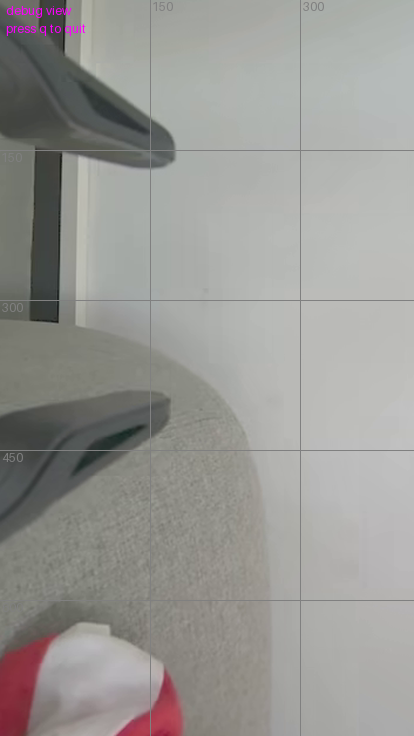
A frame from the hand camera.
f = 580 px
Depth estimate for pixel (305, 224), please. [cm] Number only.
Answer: 44.4
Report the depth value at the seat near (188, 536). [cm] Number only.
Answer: 25.4
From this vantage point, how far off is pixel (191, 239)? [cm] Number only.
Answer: 49.7
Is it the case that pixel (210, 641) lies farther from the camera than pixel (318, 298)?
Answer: no
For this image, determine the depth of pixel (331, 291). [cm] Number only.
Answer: 44.1
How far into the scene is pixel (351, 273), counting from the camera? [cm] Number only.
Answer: 43.1
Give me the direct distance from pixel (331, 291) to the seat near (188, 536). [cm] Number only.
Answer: 25.2
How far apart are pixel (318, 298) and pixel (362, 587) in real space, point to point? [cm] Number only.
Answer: 22.3
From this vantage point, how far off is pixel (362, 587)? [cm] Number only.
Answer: 45.9
